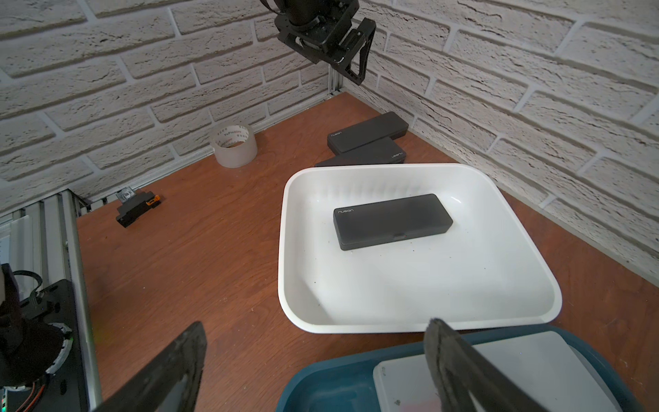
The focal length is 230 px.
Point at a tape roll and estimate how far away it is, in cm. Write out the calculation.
Location: (234, 156)
Edges: (214, 150), (255, 141)
Apparent size = √((255 − 214)² + (150 − 141)²) = 42 px
Physical size ≈ 8.9 cm
Distance from the camera = focal length × physical size ÷ apparent size = 230 × 8.9 ÷ 42 = 48.7 cm
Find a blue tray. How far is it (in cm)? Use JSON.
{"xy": [333, 385], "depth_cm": 28.1}
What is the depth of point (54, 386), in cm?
28.1
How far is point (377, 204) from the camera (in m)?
0.401
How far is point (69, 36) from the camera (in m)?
0.362
